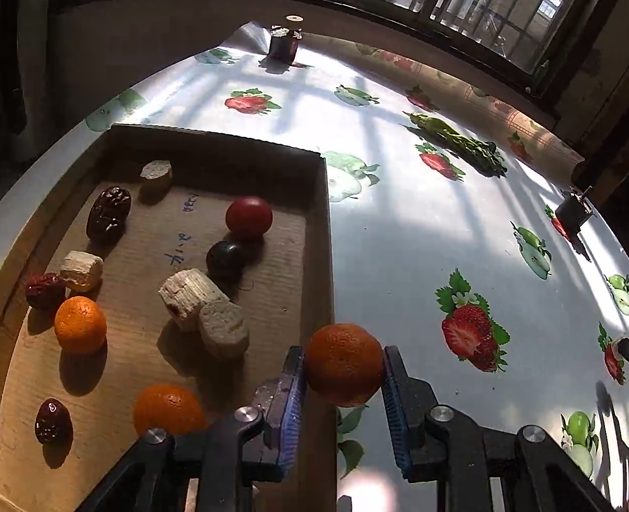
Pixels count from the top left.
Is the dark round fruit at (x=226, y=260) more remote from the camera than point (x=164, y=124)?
No
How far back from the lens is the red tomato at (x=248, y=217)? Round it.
The depth is 20 cm.
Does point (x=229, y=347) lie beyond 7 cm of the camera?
Yes
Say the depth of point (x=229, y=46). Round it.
Estimated at 47 cm.
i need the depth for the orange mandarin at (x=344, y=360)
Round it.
10 cm, roughly.
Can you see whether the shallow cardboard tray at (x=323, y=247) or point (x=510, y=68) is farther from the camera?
Probably point (x=510, y=68).
